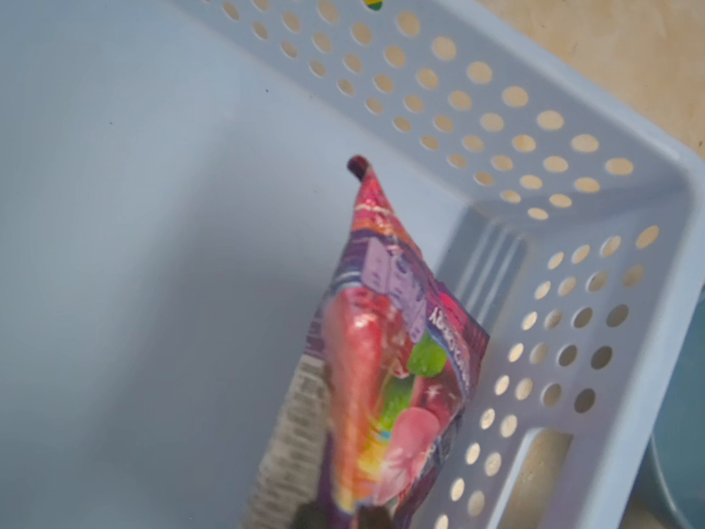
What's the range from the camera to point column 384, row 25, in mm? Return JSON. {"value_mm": 147}
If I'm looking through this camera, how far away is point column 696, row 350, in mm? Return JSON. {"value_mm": 218}
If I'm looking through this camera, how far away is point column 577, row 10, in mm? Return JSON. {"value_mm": 247}
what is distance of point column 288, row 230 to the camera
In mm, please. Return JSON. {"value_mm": 187}
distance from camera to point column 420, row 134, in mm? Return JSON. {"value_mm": 185}
